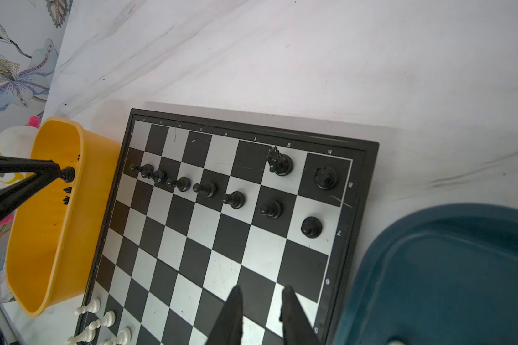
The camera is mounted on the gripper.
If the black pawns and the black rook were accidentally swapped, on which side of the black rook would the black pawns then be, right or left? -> right
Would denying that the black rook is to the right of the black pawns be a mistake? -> yes
